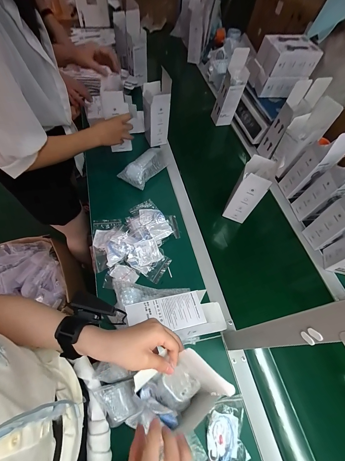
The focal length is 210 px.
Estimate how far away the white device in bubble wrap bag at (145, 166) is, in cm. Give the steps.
Endpoints: (127, 182), (161, 148)
Physical size: about 17.7 cm
Apparent size = sqrt((161 - 127)^2 + (182 - 148)^2) = 48 px
Depth = focal length * physical size / apparent size = 210 * 17.7 / 48 = 77.4 cm
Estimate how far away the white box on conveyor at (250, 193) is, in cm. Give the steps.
Endpoints: (266, 158), (235, 221)
Physical size: about 21.2 cm
Apparent size = sqrt((266 - 235)^2 + (221 - 158)^2) = 70 px
Depth = focal length * physical size / apparent size = 210 * 21.2 / 70 = 63.6 cm
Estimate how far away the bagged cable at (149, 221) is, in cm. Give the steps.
Endpoints: (133, 208), (161, 243)
Physical size: about 14.3 cm
Apparent size = sqrt((161 - 133)^2 + (243 - 208)^2) = 45 px
Depth = focal length * physical size / apparent size = 210 * 14.3 / 45 = 66.7 cm
